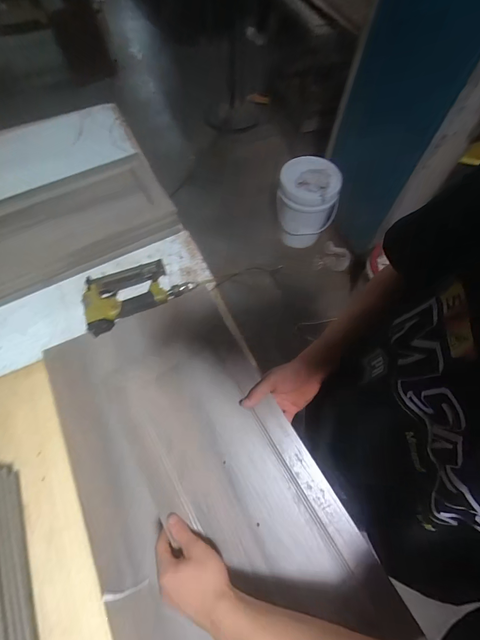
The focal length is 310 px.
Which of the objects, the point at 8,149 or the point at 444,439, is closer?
the point at 444,439

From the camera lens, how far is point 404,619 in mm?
395

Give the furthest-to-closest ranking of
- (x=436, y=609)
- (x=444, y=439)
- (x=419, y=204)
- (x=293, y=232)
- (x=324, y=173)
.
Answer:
(x=293, y=232) > (x=324, y=173) > (x=419, y=204) > (x=436, y=609) > (x=444, y=439)

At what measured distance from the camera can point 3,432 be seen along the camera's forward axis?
0.59 meters

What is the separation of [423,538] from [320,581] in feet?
0.55

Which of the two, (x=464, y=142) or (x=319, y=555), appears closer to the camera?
(x=319, y=555)

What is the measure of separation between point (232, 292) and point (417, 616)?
1404 millimetres

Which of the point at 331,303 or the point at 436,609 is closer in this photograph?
the point at 436,609

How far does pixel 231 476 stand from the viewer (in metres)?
0.47

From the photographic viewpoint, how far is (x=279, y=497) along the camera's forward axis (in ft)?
1.51

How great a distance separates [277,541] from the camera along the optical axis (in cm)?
44.1

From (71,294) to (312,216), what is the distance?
1.41 m

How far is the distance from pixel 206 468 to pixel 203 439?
42 millimetres

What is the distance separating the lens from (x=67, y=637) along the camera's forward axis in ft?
1.51

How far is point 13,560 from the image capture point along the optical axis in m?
0.48

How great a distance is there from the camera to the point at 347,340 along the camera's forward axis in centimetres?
48.5

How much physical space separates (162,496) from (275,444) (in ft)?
0.62

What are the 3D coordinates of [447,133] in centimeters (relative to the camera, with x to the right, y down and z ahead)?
(74.5, -66.7, 110.3)

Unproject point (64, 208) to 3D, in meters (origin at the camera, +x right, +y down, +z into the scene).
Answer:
(-0.439, -0.280, 0.770)

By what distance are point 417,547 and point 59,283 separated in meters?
0.80

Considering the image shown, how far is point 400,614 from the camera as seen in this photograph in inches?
15.66

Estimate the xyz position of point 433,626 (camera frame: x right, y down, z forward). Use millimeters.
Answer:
(242, 382, 384)

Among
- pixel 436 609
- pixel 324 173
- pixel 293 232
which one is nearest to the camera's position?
pixel 436 609
